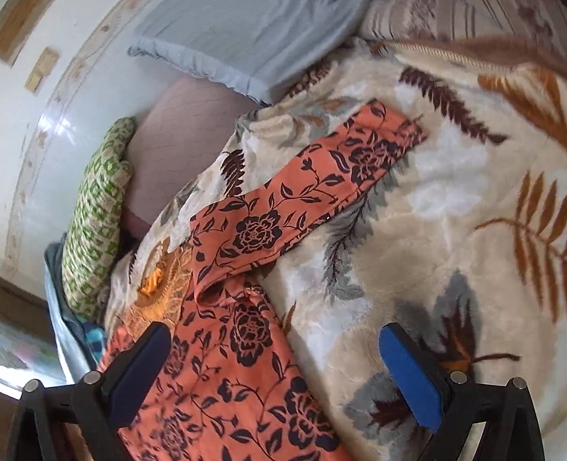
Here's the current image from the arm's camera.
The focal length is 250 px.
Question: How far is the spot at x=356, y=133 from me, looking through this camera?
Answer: 295 millimeters

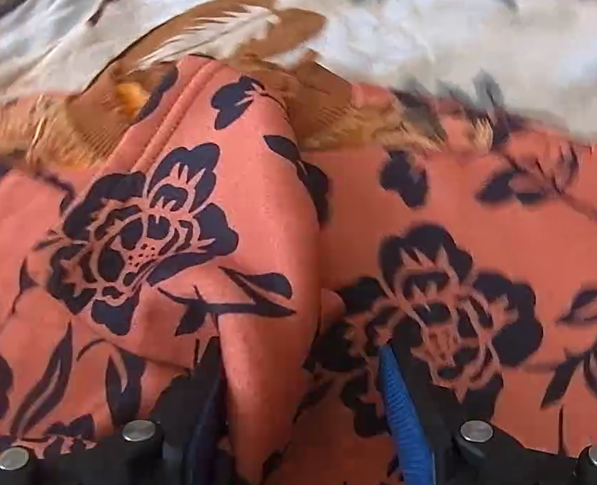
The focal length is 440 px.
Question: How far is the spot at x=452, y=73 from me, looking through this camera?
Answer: 228 millimeters

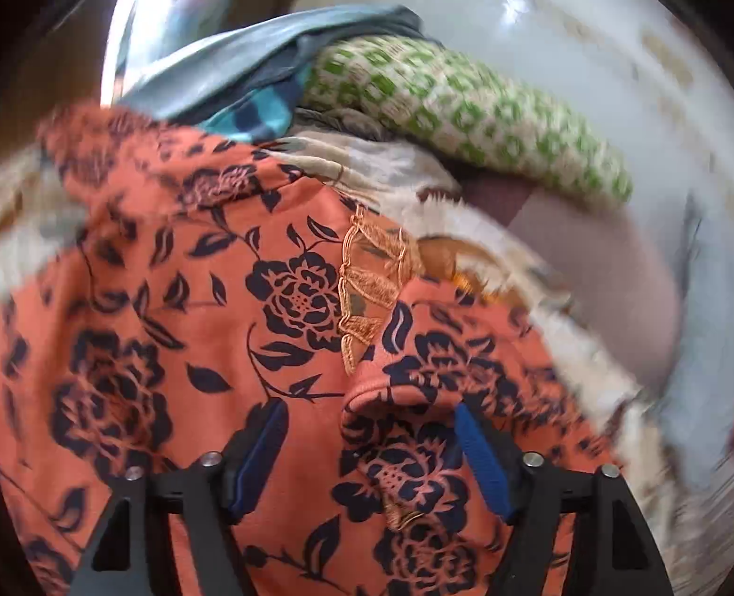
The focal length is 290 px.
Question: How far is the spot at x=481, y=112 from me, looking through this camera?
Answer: 285 millimeters

